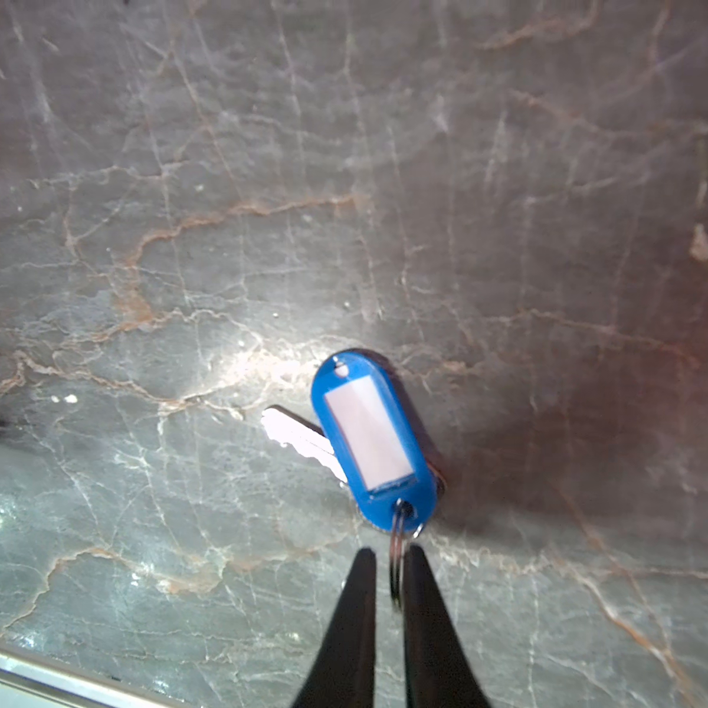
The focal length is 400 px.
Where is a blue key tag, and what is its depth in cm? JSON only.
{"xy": [357, 406], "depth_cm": 10.4}
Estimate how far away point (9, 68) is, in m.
0.096
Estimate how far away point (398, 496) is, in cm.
10.7
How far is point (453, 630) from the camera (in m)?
0.071
